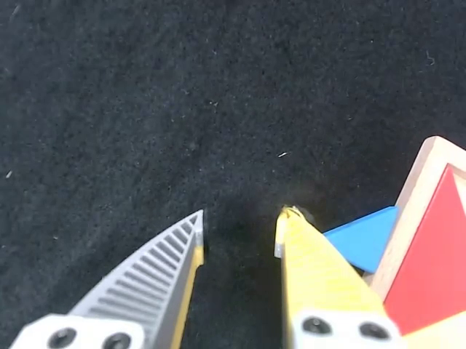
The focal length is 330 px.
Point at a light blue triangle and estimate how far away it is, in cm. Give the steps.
Pixel: (365, 238)
Opposite edges: (359, 218), (378, 265)
Span in the image = √((378 - 359)² + (265 - 218)²) = 51 px
Real span ≈ 2.3 cm
Depth = focal length × real span / span in the image = 330 × 2.3 / 51 = 14.9 cm
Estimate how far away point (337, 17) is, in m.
0.166
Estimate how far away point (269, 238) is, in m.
0.155
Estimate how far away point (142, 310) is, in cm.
8.5
